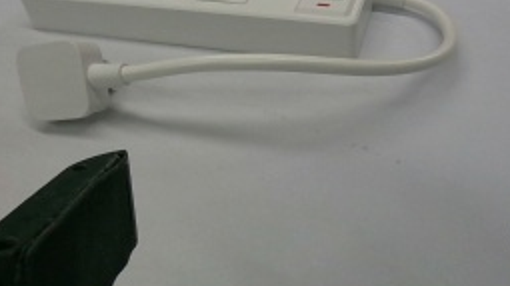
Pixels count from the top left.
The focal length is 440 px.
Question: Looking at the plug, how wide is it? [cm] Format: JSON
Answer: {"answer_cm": 3.4}

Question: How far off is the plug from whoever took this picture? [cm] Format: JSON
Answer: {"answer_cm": 19.6}

